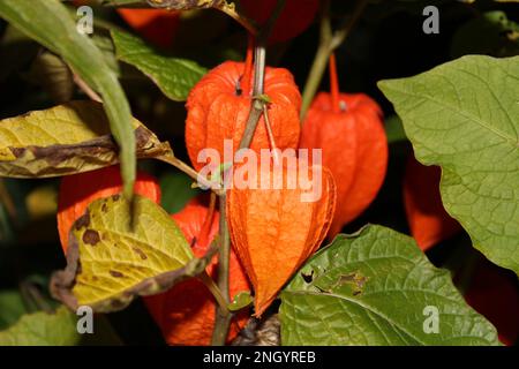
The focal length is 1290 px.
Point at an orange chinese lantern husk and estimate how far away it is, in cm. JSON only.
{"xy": [348, 147], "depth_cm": 60.4}
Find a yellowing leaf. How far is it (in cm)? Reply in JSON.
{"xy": [121, 255], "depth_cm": 51.4}
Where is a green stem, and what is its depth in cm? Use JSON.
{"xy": [223, 278], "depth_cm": 54.5}
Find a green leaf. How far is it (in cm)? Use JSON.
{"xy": [377, 298], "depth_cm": 54.4}
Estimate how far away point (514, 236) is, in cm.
52.7
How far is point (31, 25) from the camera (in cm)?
45.2
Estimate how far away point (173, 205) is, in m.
0.756
